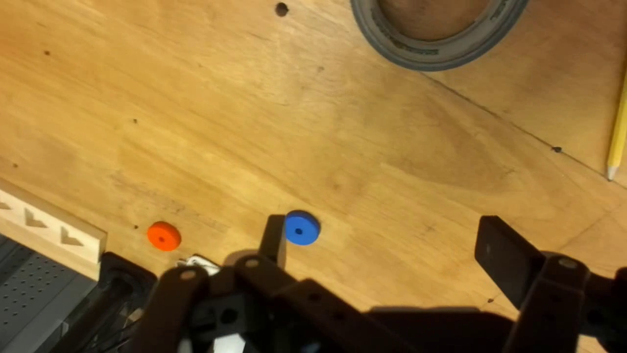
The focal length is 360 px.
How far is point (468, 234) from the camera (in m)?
0.317
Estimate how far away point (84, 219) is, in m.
0.444
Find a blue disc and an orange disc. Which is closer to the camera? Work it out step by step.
Blue disc: pixel (302, 228), depth ≈ 35.0 cm
Orange disc: pixel (164, 236), depth ≈ 41.2 cm
Comparison: 35.0 < 41.2
Closer: blue disc
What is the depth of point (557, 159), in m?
0.263
